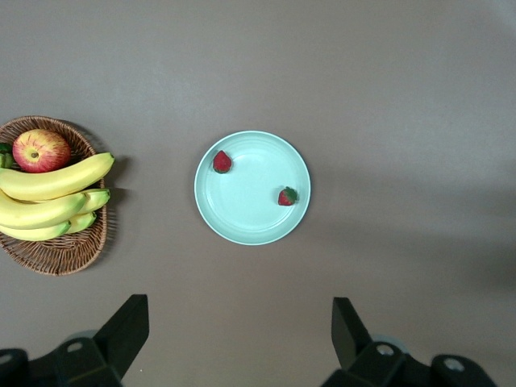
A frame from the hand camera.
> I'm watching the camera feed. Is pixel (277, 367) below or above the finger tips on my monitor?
below
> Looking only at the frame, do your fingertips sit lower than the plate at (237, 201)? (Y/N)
Y
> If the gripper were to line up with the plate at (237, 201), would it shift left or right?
left
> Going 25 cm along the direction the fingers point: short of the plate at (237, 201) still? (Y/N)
Y
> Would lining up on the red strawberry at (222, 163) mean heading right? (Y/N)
N
